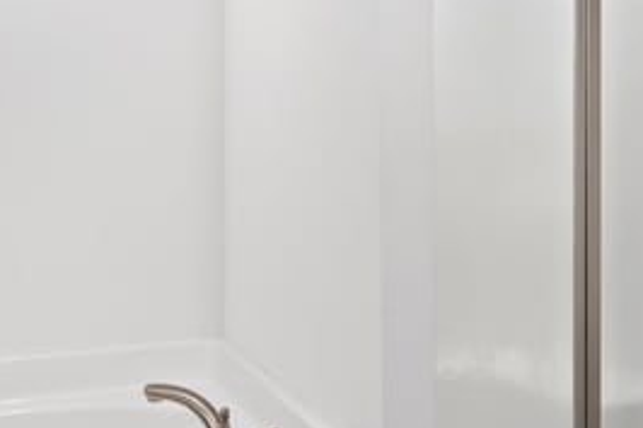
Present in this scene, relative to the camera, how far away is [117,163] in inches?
91.6

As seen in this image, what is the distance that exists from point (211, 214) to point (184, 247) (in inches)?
5.5

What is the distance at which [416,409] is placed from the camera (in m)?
1.50

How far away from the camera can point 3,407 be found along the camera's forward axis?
2173 mm

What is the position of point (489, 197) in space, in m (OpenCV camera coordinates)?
(0.43, -0.05, 1.90)

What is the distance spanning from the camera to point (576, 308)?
80.0 inches

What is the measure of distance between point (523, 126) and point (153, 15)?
3.97 ft

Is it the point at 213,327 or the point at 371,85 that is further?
the point at 213,327

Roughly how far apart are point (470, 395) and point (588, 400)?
0.38m

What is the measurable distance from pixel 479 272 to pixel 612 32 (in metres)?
0.79

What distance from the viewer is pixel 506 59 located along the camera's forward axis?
6.25ft

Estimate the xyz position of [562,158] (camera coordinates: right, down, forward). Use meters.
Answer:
(0.65, -0.15, 1.99)

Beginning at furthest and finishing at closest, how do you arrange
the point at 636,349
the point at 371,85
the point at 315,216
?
the point at 636,349 > the point at 315,216 > the point at 371,85

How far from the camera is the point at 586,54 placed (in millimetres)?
1995

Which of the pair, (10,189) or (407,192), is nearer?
(407,192)

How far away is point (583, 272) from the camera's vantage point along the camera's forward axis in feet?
6.67

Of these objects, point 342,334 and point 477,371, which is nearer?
point 342,334

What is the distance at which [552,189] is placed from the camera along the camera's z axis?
1.99m

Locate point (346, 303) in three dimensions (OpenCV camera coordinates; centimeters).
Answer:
(5, 19, 158)

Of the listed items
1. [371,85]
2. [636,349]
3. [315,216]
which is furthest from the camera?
[636,349]

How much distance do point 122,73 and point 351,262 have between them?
1157 mm

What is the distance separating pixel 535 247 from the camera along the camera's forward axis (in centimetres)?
198

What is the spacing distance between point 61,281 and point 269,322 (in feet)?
2.28
